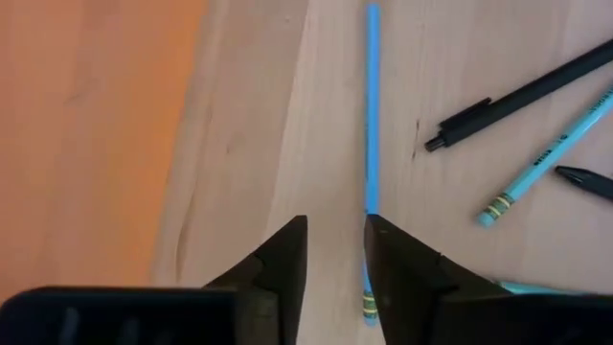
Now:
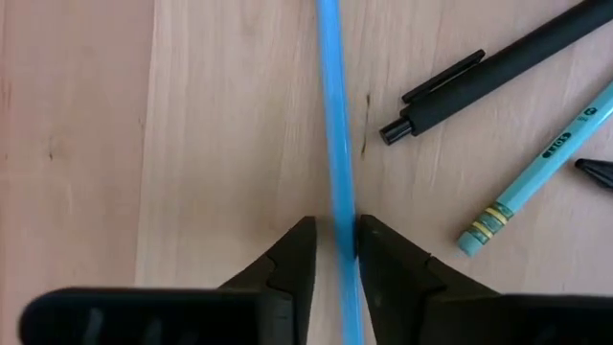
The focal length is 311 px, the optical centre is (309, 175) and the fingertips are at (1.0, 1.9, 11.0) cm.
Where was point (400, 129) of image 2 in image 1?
[437, 143]
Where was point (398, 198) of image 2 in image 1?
[436, 188]
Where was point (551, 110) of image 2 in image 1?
[537, 135]
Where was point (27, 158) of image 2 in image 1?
[218, 153]
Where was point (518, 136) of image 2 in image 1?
[516, 151]
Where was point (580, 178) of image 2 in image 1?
[560, 179]
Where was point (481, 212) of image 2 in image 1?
[493, 199]
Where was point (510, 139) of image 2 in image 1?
[511, 153]
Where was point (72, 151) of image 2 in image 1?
[240, 148]
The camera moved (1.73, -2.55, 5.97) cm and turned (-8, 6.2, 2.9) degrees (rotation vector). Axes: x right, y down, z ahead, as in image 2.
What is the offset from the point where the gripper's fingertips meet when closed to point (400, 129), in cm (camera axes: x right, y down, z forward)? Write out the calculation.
In image 1: (437, 143)
Lens distortion: small
Without the rotation = (437, 143) rotated by (8, -6.2, -2.9) degrees = (399, 95)
Shift in y = 95 - 129 = -34 px
Pixels from centre = 95 - 175 = -80 px
Depth = (focal length * move down - pixels from centre * move ahead) / shift = (311 * (-2.55) - (-80) * 5.97) / (-34) = (-793.05 - (-477.6)) / (-34) = -315.45 / (-34) = 9.3 cm
Right of the camera = (x - centre x) * depth / focal length = (400 - 309) * 9.3 / 311 = 2.7 cm
Down from the camera = (y - centre y) * depth / focal length = (129 - 175) * 9.3 / 311 = -1.4 cm
From the fingertips = (right, down, depth) - fingertips = (2.7, -1.4, 9.3) - (1.0, 1.9, 11.0) = (1.7, -3.3, -1.7) cm
Would closing now pinch that exact spot? no
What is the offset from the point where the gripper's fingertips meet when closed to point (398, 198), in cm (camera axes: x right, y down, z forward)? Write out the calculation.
In image 1: (436, 188)
Lens distortion: small
Without the rotation = (436, 188) rotated by (8, -6.2, -2.9) degrees = (398, 139)
Shift in y = 139 - 198 = -59 px
Pixels from centre = 139 - 175 = -36 px
Depth = (focal length * move down - pixels from centre * move ahead) / shift = (311 * (-2.55) - (-36) * 5.97) / (-59) = (-793.05 - (-214.92)) / (-59) = -578.13 / (-59) = 9.8 cm
Right of the camera = (x - centre x) * depth / focal length = (398 - 309) * 9.8 / 311 = 2.8 cm
Down from the camera = (y - centre y) * depth / focal length = (198 - 175) * 9.8 / 311 = 0.7 cm
From the fingertips = (right, down, depth) - fingertips = (2.8, 0.7, 9.8) - (1.0, 1.9, 11.0) = (1.8, -1.2, -1.2) cm
Would closing now pinch that exact spot? maybe
